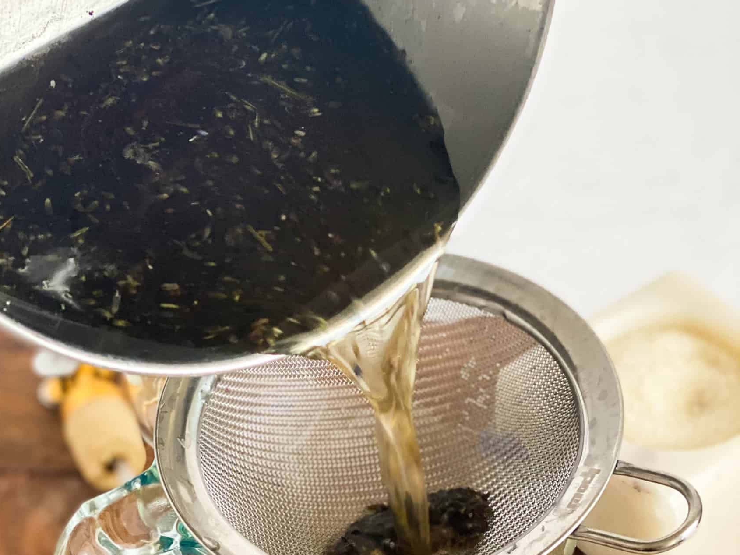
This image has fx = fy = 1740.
<question>Can you estimate how far the pouring liquid stream near x=394, y=407 is from the strainer mesh screen near x=332, y=455, in cm?</question>
<answer>5.1 centimetres</answer>
<question>How much distance separates the camera from the pouring liquid stream, in cm?</question>
<answer>48.6 centimetres</answer>
<question>Please determine how far apart the point at x=442, y=471 and the point at x=674, y=26 are. Give it in cm.</question>
<answer>21.8 centimetres</answer>
<question>Tell me which of the strainer mesh screen and the point at x=317, y=78 sits nearer to the lens.</question>
<answer>the point at x=317, y=78</answer>
<question>Please tell me the depth of the point at x=442, y=471 as seen from the camera. Give it in cm.</question>
<answer>52.9 centimetres</answer>
